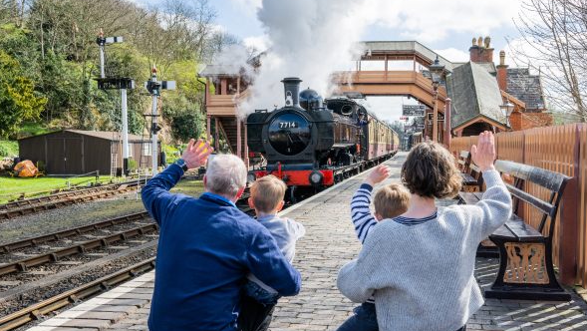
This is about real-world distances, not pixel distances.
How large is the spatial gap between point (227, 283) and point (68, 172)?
26655mm

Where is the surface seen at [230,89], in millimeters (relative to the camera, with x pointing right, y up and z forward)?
(-3071, 3753, 28796)

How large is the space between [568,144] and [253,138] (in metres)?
11.3

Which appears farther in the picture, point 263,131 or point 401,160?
point 401,160

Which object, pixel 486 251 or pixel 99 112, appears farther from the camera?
pixel 99 112

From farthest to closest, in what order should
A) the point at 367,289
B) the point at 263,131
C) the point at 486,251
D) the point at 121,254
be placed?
the point at 263,131
the point at 121,254
the point at 486,251
the point at 367,289

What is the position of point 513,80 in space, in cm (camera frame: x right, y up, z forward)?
(1458, 563, 3774)

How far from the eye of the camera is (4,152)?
29736 mm

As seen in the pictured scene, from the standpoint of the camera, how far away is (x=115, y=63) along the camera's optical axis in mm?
38748

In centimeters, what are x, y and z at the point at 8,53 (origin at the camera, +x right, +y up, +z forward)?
(-1623, 639, 3398)

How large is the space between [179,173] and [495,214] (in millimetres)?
1917

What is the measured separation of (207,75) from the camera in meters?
26.7

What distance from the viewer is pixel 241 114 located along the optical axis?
22.9m

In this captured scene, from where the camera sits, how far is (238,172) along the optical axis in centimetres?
307

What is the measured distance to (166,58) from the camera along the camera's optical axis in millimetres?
48021

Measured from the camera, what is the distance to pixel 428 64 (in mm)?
30554

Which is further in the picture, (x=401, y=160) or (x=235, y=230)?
(x=401, y=160)

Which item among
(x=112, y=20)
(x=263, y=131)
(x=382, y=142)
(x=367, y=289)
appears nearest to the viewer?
(x=367, y=289)

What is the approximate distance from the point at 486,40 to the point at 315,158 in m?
27.5

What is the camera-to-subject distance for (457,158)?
17.0 meters

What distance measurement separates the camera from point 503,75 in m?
35.7

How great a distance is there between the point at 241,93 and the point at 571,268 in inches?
823

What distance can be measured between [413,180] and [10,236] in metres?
10.8
